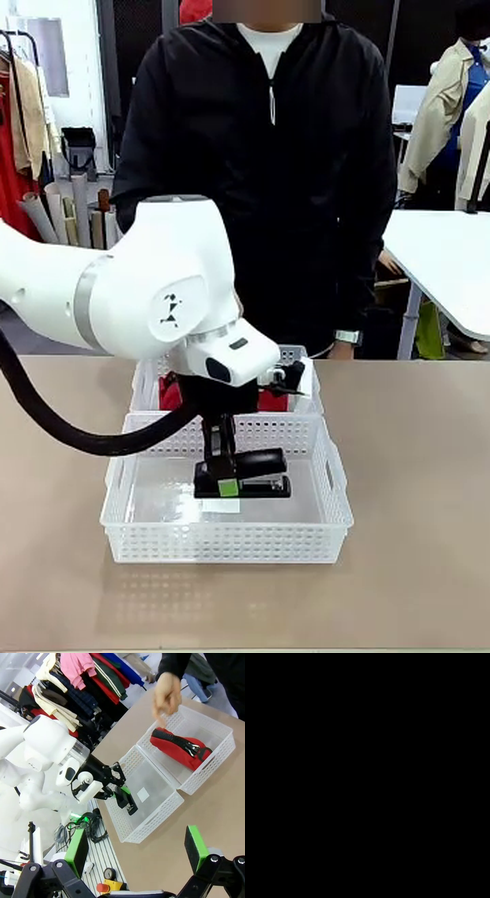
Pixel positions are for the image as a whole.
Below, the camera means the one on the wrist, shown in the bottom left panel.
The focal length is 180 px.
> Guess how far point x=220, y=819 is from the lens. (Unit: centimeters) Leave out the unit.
39.7
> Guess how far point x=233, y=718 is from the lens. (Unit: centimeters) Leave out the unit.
49.1
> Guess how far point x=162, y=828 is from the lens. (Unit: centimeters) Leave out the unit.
50.7
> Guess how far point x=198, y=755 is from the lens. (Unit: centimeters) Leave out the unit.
44.6
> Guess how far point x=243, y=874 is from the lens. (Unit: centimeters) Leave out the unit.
7.0
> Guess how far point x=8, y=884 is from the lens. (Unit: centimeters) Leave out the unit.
91.5
